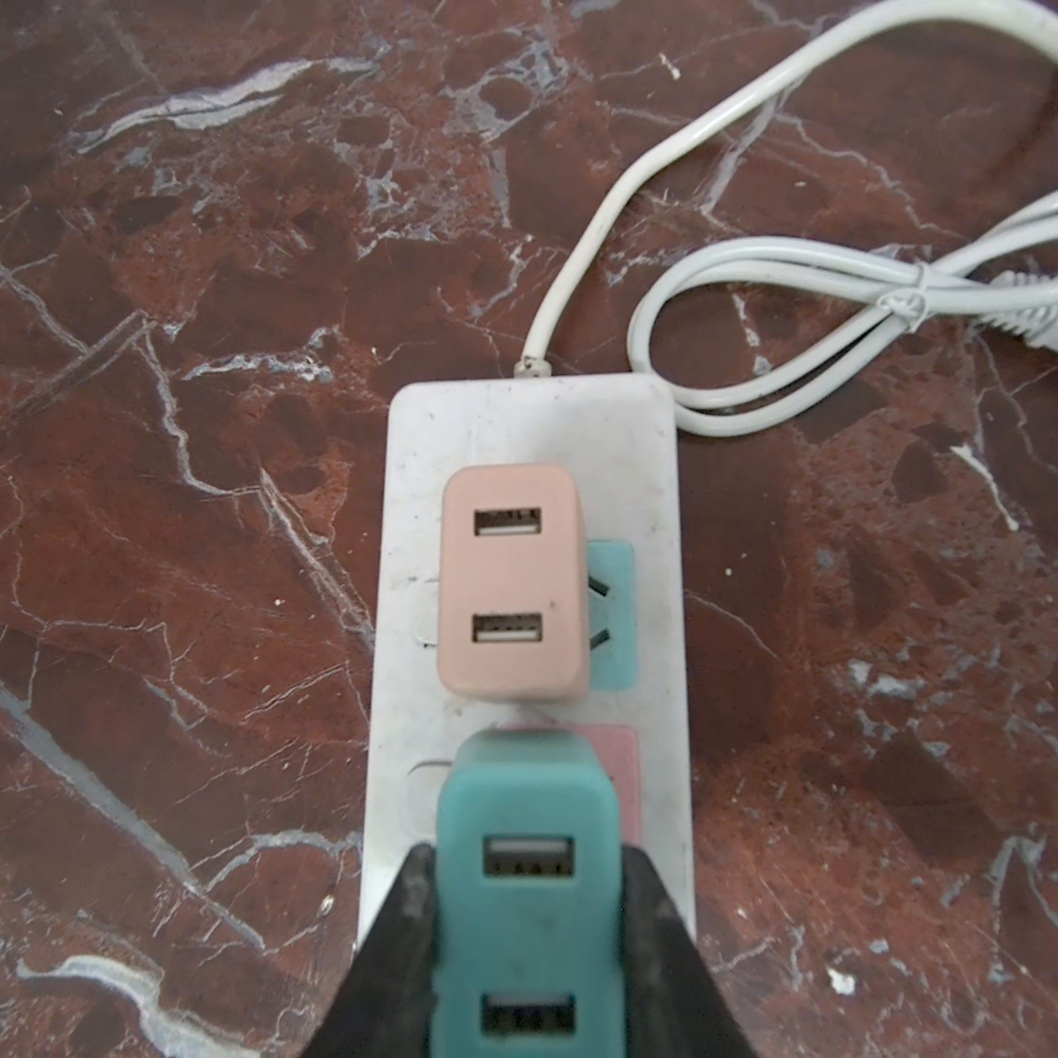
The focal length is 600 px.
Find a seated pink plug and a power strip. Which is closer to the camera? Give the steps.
Seated pink plug: at (512, 583), depth ≈ 10.6 cm
Power strip: at (653, 439), depth ≈ 15.5 cm
Depths: 10.6 < 15.5
Answer: seated pink plug
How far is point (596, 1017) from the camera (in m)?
0.078
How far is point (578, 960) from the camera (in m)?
0.079
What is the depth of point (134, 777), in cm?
18.6
